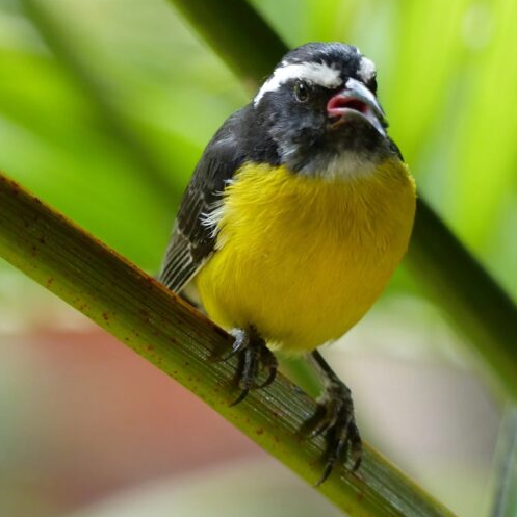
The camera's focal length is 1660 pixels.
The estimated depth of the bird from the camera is 0.292 m.
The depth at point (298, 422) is 0.248 m.
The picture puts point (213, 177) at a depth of 0.315 m.
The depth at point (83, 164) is 0.333 m.
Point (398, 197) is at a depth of 0.291 m.
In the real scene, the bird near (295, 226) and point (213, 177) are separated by 0.029 m, point to point.
